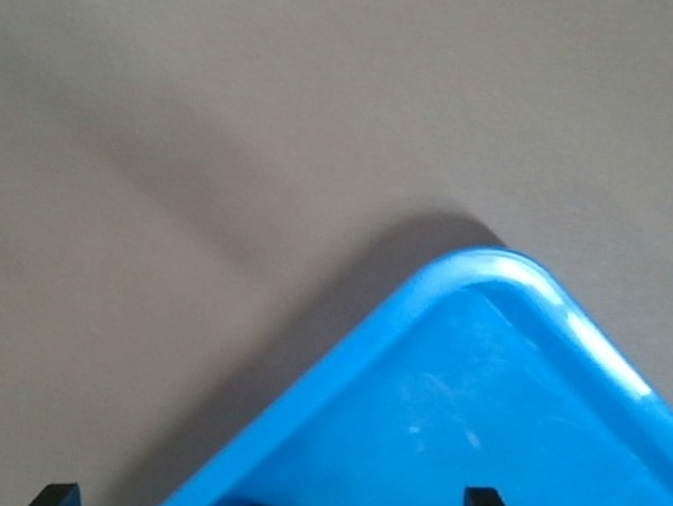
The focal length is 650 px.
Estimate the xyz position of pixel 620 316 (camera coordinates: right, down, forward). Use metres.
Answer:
(0.124, 0.028, 0.287)

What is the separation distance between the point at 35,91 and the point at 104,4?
0.042 meters

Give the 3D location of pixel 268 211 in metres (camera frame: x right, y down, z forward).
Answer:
(-0.028, -0.017, 0.262)

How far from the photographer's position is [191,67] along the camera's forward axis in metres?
0.245

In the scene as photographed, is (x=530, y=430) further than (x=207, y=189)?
Yes

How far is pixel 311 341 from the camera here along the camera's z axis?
0.277 meters

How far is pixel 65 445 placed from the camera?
0.281 meters

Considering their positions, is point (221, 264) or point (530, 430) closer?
point (221, 264)

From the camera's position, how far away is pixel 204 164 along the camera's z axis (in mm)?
255

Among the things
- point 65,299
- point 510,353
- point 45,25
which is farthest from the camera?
point 510,353

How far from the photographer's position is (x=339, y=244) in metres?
0.268

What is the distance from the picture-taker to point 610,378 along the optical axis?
257mm

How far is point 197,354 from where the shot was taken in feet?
0.902

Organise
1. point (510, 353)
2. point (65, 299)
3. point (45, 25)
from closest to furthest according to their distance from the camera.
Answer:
point (45, 25)
point (65, 299)
point (510, 353)

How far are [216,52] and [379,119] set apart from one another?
0.067m

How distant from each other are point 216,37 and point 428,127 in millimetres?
88

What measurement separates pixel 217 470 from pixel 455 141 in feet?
0.531

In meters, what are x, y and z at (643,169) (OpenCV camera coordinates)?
(0.126, -0.034, 0.270)

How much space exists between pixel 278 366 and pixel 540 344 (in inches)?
4.47

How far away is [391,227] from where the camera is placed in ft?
0.879

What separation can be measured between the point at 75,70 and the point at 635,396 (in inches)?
9.90

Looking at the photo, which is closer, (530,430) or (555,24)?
(555,24)

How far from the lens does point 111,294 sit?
265mm
